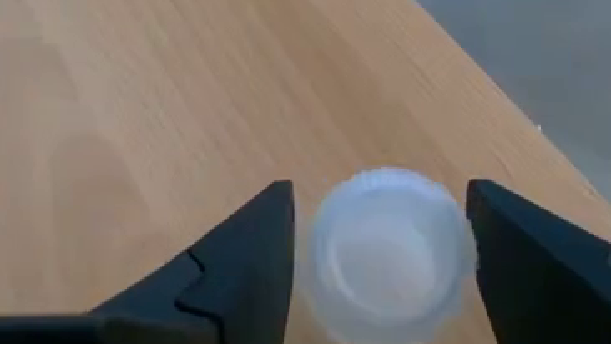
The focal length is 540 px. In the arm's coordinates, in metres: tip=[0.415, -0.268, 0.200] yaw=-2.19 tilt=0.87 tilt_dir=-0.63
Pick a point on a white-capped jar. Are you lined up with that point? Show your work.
White-capped jar: pixel (378, 258)
Going straight down, the gripper lands at: (390, 200)
Offset right in the picture ≈ -0.004 m
Offset up in the picture ≈ -0.012 m
Picture right, in the arm's axes = (cos(yaw), sin(yaw)) = (cos(-2.19), sin(-2.19)) = (-0.580, -0.814)
Picture up, in the arm's axes = (-sin(yaw), cos(yaw)) = (0.814, -0.580)
Move = offset right * picture right + offset up * picture up = -0.004 * (-0.580, -0.814) + (-0.012) * (0.814, -0.580) = (-0.007, 0.010) m
Target = tip + move = (0.415, -0.268) + (-0.007, 0.010) = (0.408, -0.258) m
Length of the move = sqrt((-0.007)^2 + 0.010^2) = 0.012 m
Lined up (within 0.02 m)? 0.012 < 0.02, so yes
